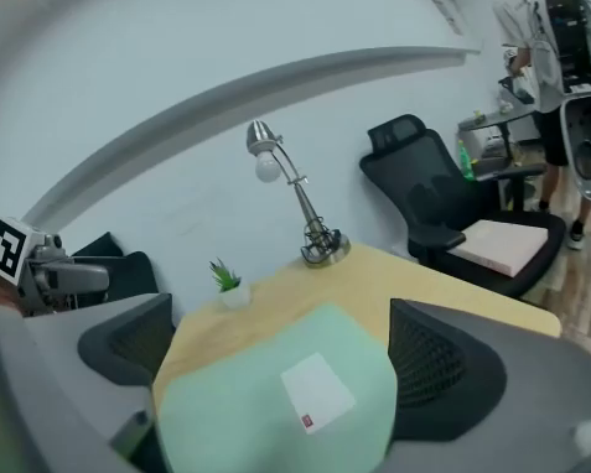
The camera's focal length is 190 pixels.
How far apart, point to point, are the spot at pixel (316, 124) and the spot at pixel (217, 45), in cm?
approx. 64.5 centimetres
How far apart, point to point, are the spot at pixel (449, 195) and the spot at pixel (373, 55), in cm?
approx. 99.8 centimetres
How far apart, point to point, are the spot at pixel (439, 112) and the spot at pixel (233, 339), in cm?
approx. 204.4 centimetres
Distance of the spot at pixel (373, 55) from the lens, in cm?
approx. 85.4 centimetres
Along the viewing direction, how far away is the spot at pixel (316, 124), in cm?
approx. 90.8 centimetres
